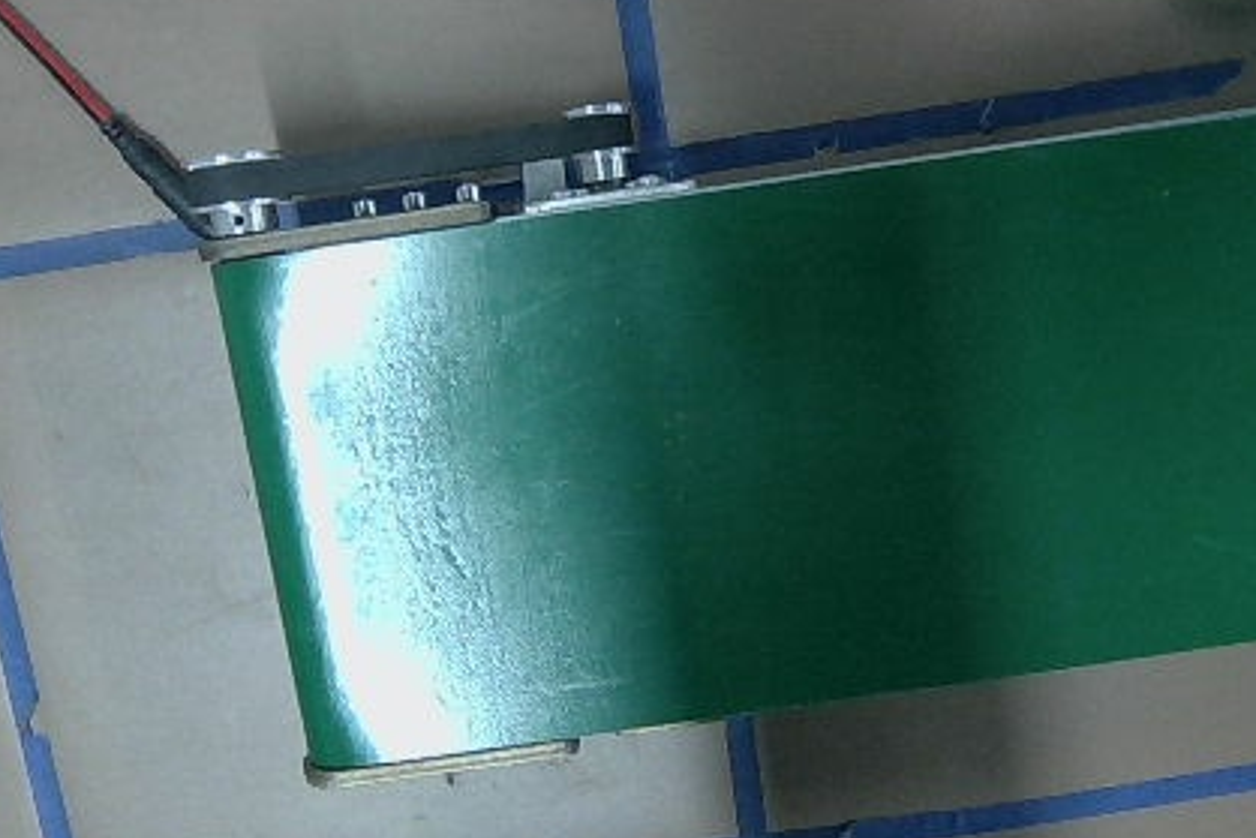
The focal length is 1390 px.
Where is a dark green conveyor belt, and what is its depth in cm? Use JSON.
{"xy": [1206, 382], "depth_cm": 38.5}
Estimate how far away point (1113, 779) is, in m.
0.485
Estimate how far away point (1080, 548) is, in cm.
39.3
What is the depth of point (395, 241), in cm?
37.6
